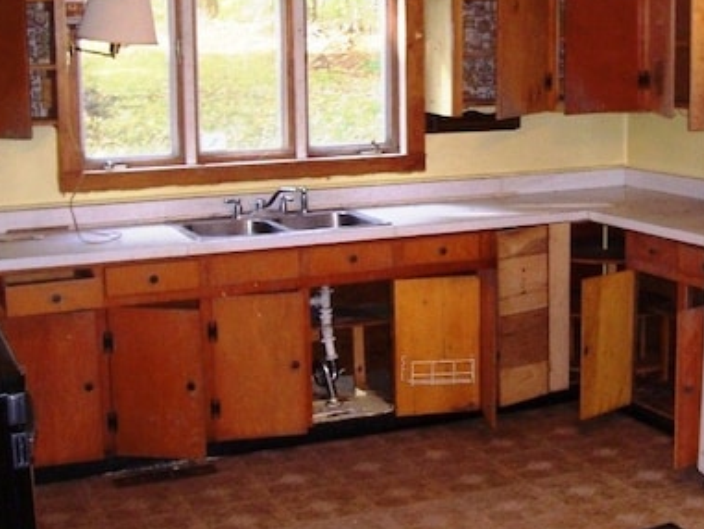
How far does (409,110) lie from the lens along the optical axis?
5.10 metres

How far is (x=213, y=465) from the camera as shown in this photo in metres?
4.51

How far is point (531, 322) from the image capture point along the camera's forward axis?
480 centimetres

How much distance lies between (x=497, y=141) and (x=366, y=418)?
1.45 m

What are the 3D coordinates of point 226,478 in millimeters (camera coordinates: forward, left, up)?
(4394, 453, -773)

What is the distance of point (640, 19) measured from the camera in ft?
16.1

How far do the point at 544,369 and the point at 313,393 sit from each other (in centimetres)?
95

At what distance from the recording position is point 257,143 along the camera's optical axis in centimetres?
497

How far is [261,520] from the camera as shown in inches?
159

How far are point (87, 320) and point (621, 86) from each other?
239cm

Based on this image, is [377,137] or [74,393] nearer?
[74,393]

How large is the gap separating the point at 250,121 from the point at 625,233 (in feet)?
5.31

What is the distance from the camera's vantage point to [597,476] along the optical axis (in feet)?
14.1

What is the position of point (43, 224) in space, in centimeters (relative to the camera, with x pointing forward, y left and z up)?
(468, 119, 16)

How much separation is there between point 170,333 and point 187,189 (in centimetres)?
77

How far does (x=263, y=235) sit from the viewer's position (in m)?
4.41

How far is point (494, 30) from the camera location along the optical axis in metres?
5.21

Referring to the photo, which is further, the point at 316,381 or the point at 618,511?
the point at 316,381

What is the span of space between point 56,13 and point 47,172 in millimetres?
647

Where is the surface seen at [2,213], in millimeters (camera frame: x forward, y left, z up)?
(4613, 1324, 195)

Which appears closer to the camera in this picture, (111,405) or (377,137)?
(111,405)
